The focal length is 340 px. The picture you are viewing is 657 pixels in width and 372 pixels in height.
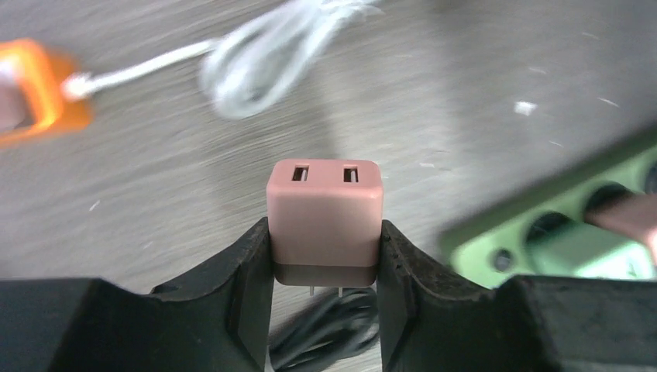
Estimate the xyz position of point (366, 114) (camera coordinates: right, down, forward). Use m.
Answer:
(0.027, -0.052, 0.235)

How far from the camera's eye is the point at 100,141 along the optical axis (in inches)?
8.95

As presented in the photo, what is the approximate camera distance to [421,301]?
0.069 metres

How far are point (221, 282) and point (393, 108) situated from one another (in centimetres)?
19.0

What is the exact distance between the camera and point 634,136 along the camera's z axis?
248 mm

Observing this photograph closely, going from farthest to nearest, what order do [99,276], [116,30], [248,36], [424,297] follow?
[99,276]
[116,30]
[248,36]
[424,297]

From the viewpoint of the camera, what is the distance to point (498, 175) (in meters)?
0.247

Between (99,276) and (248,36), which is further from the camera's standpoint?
(99,276)

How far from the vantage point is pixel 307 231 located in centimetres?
11.5

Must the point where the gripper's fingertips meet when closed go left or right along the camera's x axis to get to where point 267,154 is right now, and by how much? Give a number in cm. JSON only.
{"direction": "left", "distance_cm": 4.0}

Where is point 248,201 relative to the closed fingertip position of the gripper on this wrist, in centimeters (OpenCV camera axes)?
(-5.5, -0.9, 9.0)

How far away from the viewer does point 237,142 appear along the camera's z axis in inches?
9.18

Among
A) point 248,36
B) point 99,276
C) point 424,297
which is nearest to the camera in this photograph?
point 424,297

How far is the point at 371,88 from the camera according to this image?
9.16 inches

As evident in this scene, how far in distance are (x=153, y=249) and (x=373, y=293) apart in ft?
0.532

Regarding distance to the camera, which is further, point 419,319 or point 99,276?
point 99,276

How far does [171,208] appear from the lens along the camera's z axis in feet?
0.777

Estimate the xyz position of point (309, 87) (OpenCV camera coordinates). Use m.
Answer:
(-0.013, -0.069, 0.230)

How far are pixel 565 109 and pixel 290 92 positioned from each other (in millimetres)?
200

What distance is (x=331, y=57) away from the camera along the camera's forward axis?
228 mm

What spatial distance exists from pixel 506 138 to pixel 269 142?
0.171 m

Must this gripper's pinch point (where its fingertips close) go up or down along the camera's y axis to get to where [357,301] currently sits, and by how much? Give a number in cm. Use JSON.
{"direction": "down", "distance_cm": 6.3}

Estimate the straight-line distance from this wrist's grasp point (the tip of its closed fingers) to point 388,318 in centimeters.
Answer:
5.5

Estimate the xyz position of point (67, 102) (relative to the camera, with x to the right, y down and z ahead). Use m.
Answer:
(-0.165, -0.054, 0.209)

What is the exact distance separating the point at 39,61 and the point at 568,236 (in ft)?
1.091

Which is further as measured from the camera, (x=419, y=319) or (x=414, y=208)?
(x=414, y=208)

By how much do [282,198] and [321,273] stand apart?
0.033 meters
